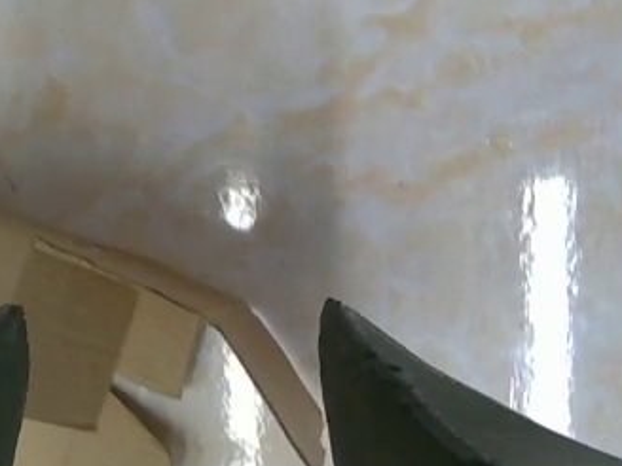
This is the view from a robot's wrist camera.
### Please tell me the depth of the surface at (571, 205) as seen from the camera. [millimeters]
274 millimeters.

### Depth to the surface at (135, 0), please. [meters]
0.282 meters.

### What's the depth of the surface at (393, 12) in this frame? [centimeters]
27.4 centimeters.

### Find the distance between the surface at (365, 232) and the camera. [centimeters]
28.1 centimeters.

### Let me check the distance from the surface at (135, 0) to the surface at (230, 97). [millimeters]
54 millimeters.

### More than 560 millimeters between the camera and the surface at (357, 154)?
No.

